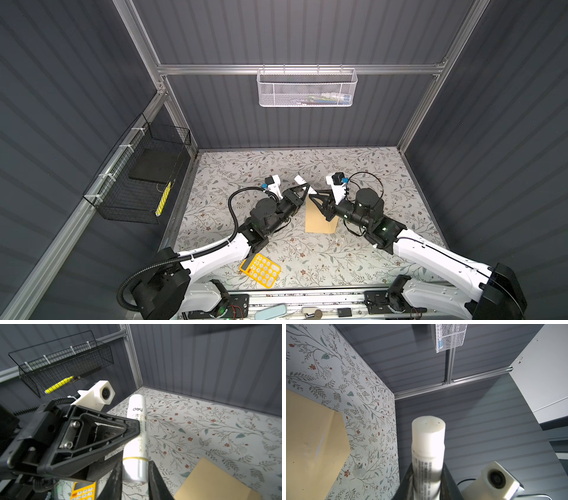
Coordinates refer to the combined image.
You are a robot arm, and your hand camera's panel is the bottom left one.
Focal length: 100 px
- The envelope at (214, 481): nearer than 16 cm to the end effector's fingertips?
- Nope
